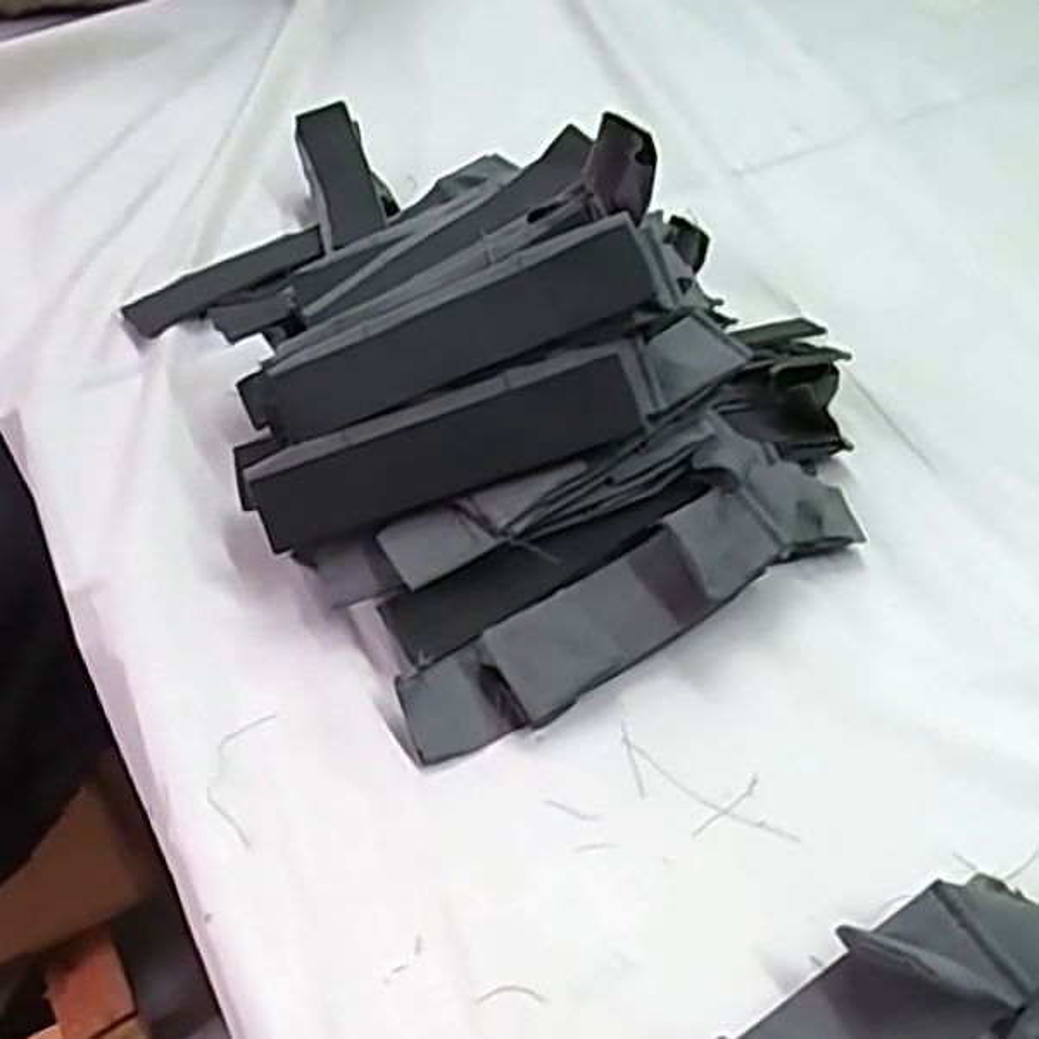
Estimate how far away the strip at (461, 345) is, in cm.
49.7
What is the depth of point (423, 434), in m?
0.494
